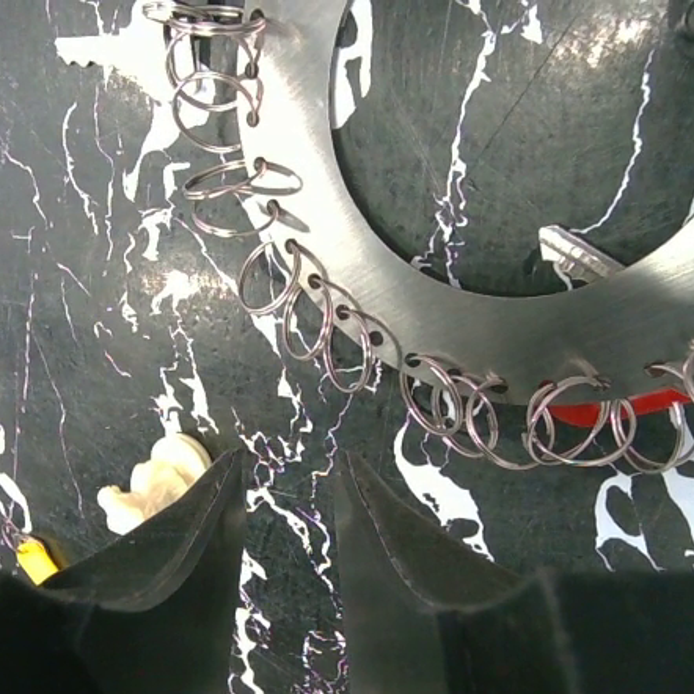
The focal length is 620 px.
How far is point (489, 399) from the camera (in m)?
0.154
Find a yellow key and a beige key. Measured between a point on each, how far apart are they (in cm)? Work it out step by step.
Yellow key: pixel (35, 556), depth: about 30.8 cm
Beige key: pixel (151, 484), depth: about 20.7 cm
Gap in the image plane: about 9.8 cm
Depth gap = 30.8 - 20.7 = 10.1 cm
Distance = sqrt(gap in the image plane^2 + depth gap^2) = sqrt(9.8^2 + 10.1^2) = 14.1 cm
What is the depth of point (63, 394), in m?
0.251
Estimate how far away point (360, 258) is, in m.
0.159
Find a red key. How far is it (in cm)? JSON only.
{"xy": [646, 404], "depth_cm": 13.9}
